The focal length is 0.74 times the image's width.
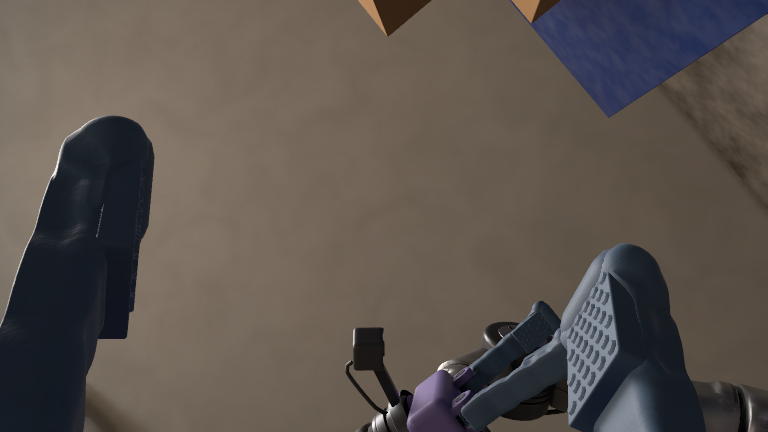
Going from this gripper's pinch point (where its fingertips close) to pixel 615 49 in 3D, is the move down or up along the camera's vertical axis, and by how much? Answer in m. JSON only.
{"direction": "up", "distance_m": 0.346}

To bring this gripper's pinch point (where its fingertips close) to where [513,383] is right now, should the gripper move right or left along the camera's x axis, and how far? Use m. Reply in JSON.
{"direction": "right", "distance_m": 0.088}

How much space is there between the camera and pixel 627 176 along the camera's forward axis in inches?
126.71

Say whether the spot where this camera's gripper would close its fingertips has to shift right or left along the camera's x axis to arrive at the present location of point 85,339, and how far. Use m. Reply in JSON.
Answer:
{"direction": "left", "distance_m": 0.041}

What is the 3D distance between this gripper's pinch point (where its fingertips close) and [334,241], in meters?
3.317

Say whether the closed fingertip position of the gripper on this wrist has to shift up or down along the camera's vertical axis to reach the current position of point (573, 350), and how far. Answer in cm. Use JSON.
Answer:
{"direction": "down", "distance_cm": 2.6}

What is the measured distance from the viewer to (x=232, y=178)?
351.9cm

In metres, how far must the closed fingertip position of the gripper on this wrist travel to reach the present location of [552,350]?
0.271

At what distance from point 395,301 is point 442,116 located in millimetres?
1118

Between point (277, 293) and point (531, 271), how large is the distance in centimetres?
150.8

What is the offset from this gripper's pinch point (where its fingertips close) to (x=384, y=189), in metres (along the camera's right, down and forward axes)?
(0.005, -0.161, 3.261)

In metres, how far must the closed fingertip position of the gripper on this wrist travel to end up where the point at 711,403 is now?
0.639

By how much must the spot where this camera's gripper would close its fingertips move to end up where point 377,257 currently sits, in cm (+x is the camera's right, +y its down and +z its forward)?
(-3.7, 24.1, 326.7)

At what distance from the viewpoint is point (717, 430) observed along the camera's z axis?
24.22 inches

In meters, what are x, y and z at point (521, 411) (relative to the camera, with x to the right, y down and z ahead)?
(0.159, 0.226, 0.665)

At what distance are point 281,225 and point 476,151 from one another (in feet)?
4.074

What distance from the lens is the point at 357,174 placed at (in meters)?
3.418

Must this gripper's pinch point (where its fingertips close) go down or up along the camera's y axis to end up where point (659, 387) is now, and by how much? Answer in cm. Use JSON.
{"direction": "down", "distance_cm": 2.6}

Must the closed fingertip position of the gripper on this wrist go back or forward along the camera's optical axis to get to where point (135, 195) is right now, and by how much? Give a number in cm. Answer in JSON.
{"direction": "back", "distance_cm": 3.3}

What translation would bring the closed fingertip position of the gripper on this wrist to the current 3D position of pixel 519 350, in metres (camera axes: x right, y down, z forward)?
(0.115, 0.108, 0.343)
